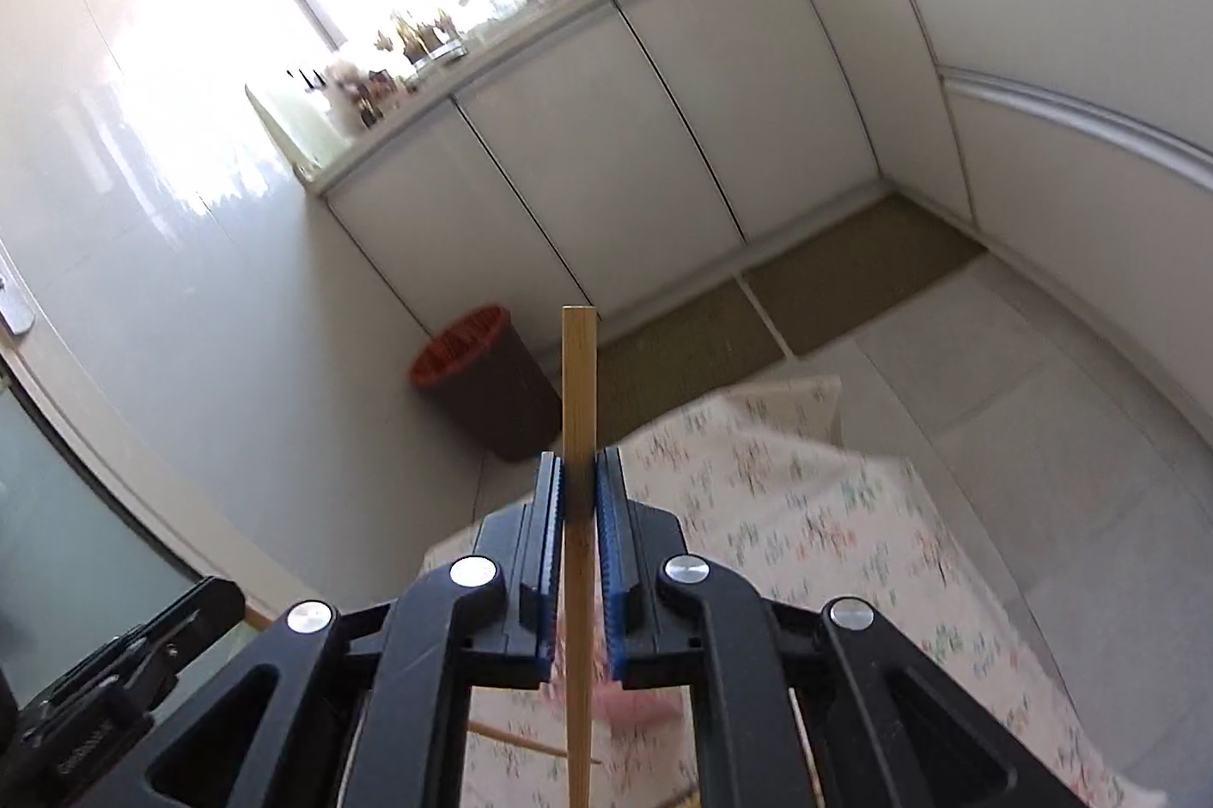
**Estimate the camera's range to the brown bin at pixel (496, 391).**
1.097 m.

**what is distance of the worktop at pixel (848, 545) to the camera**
0.383 m.

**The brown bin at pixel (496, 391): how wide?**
0.240 m.

